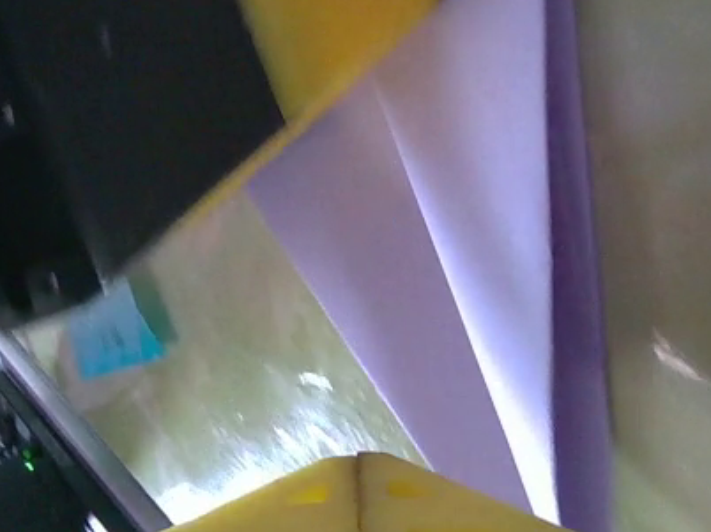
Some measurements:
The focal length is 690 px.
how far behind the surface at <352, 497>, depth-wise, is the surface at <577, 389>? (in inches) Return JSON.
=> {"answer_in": 1.5}
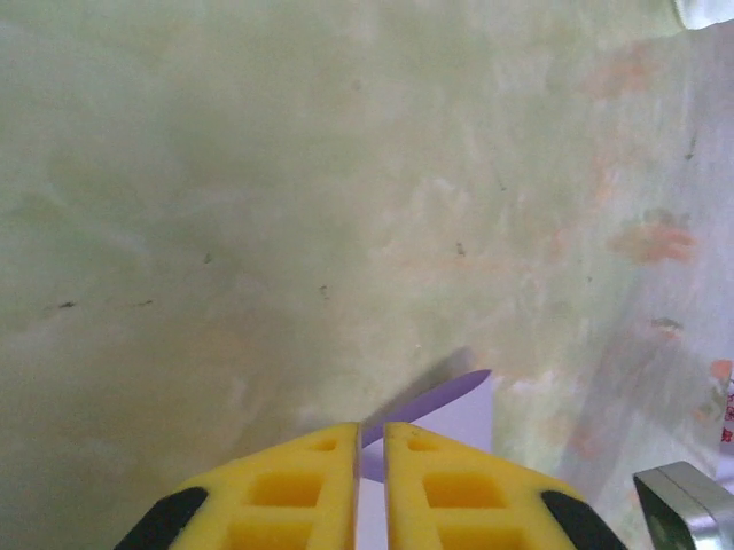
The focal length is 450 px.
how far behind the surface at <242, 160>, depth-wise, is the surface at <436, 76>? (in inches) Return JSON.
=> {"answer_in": 1.4}
